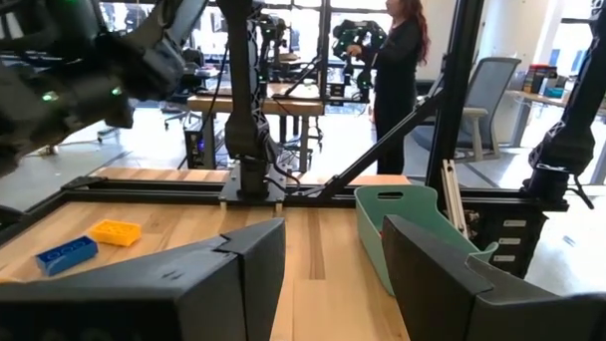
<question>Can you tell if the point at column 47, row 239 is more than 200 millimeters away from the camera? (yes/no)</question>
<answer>Yes.</answer>
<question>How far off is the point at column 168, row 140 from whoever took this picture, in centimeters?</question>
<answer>Around 366.4 centimeters.</answer>
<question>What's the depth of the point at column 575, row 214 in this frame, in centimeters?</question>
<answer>253.0 centimeters from the camera.</answer>
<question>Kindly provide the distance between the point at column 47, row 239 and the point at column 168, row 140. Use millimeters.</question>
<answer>Somewhere around 3380 millimeters.</answer>
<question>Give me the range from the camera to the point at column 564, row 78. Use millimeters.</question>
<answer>Its depth is about 3257 millimeters.</answer>
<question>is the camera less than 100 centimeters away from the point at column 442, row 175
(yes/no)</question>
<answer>Yes.</answer>
